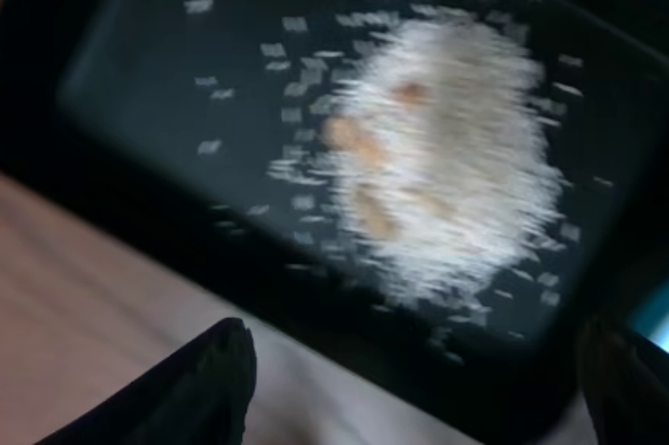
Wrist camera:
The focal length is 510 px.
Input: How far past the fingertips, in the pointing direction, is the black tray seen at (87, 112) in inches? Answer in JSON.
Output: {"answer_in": 5.8}
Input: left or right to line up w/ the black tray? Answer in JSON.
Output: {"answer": "left"}
